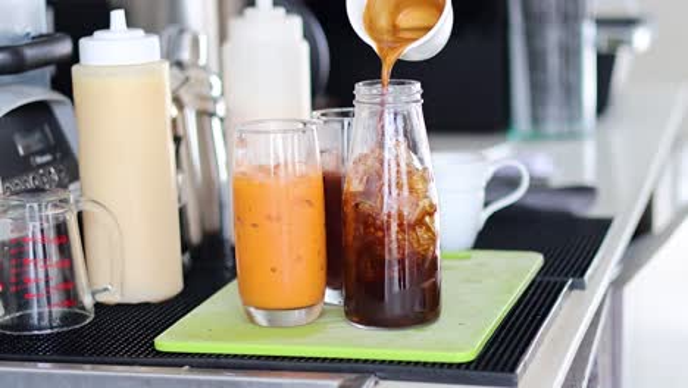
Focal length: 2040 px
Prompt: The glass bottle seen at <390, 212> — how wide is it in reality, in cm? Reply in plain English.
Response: From the image, the width of the glass bottle seen at <390, 212> is estimated at 6 cm.

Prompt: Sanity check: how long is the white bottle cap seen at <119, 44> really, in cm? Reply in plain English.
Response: The object referred to as the white bottle cap seen at <119, 44> is roughly 6 cm long.

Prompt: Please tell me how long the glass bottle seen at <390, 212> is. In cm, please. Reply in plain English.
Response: Measured along its longest side, the glass bottle seen at <390, 212> is about 17 cm.

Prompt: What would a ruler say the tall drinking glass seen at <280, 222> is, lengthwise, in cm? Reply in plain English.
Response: The actual length of the tall drinking glass seen at <280, 222> is close to 14 cm.

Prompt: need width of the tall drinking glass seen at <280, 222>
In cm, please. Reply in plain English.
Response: To fit around the tall drinking glass seen at <280, 222>, the fingers should spread 6 cm.

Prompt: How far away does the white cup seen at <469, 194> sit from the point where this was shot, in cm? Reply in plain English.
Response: Seen from the camera, the white cup seen at <469, 194> lies at a depth of 171 cm.

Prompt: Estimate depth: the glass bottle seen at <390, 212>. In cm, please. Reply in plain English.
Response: The camera sees the glass bottle seen at <390, 212> at a depth of 143 cm.

